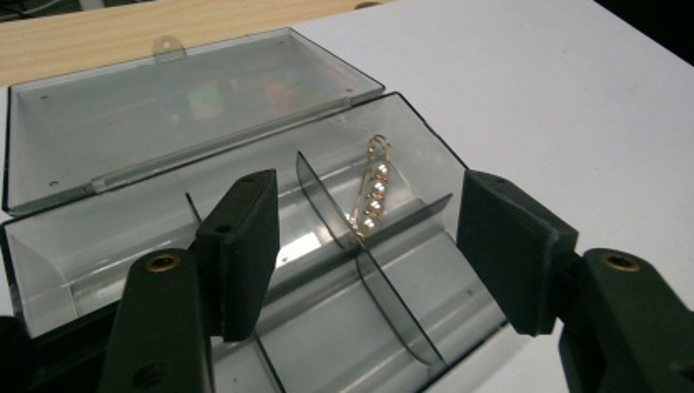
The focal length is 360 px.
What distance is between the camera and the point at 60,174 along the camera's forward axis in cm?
15.8

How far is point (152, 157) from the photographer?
0.545 ft

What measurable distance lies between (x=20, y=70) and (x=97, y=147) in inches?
5.47

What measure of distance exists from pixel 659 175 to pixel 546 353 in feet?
0.609

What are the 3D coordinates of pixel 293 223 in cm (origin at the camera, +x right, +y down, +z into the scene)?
(-2.8, 1.5, 19.4)

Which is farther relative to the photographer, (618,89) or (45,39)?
(618,89)

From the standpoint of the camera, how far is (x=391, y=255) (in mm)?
191

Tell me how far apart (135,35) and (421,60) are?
0.230 meters

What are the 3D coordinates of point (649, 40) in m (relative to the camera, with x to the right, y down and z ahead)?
(0.323, -0.166, 0.382)

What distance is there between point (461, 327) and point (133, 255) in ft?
0.531

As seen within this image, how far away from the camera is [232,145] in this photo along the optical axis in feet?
0.542

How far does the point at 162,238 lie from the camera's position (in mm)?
176

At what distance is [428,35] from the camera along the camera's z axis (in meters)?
0.314

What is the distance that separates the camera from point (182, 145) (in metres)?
0.172

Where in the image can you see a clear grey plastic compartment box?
[67,270]

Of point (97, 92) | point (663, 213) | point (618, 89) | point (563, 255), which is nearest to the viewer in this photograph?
point (563, 255)

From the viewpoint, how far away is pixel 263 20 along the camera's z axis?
0.321 m

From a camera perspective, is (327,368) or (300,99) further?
(300,99)
